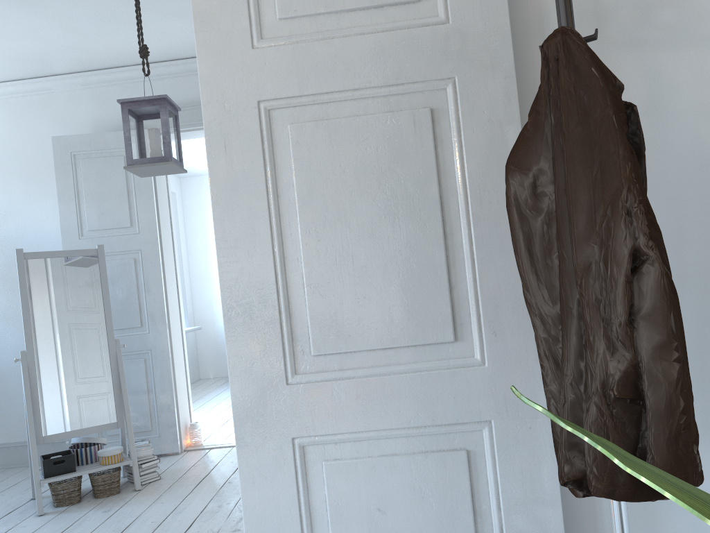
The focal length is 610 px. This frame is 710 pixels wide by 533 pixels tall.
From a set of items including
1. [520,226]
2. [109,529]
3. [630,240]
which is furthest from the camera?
[109,529]

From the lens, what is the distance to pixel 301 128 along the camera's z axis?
4.27ft

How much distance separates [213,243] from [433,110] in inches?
297

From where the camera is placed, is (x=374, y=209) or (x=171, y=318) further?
(x=171, y=318)

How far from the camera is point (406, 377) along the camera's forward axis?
129 cm

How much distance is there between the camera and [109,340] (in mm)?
3788

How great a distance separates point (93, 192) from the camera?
14.4 ft

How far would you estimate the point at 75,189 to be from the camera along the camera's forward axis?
4.37 m

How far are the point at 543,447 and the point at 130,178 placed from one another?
3875 millimetres

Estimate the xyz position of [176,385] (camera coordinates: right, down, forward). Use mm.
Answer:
(-1301, 784, 4479)

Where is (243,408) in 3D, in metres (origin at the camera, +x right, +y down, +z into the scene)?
(-0.24, 0.28, 1.31)

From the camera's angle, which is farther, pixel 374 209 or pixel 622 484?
pixel 374 209

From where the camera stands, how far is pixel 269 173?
1.31 meters

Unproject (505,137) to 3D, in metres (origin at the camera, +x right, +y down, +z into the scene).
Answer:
(0.31, -0.29, 1.28)

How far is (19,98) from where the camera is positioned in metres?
4.58

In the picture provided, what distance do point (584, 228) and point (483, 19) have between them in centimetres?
61

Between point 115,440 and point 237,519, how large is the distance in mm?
1763

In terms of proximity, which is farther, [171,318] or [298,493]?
[171,318]

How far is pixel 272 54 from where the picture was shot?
4.28 feet

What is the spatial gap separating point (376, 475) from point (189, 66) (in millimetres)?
3877

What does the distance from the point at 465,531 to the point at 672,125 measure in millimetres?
976

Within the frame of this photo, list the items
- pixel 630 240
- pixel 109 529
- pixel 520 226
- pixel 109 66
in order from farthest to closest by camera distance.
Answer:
pixel 109 66, pixel 109 529, pixel 520 226, pixel 630 240

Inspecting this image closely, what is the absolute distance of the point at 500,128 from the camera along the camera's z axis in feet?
4.19
